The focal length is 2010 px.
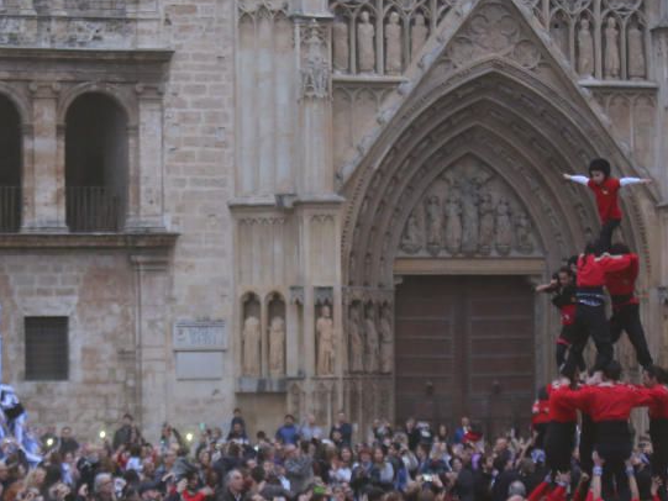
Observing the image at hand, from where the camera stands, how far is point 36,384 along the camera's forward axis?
116 feet

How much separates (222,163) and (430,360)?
5.66 metres

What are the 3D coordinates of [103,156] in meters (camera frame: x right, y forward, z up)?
(-4.43, 38.52, 1.82)

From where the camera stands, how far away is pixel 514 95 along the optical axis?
37.8 m

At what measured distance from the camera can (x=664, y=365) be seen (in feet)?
122

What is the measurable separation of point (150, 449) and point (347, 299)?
27.5 feet

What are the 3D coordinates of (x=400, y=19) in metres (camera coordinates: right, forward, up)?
(1.22, 37.14, 4.26)

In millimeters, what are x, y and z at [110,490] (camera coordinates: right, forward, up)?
(-2335, 20922, -2511)

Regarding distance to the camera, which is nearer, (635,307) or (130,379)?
(635,307)

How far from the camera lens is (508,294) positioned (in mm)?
38830

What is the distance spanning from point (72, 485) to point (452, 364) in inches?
616

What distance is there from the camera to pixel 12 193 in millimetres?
37076

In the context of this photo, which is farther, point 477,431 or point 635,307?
point 477,431

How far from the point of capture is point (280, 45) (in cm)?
3624

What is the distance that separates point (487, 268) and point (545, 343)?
5.99ft

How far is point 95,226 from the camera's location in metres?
37.1

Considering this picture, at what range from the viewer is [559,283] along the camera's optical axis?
21052mm

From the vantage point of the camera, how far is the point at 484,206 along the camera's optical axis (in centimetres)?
3849

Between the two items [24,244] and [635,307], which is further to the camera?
[24,244]

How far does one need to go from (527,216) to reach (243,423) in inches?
299

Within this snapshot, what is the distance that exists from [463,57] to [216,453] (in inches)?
410
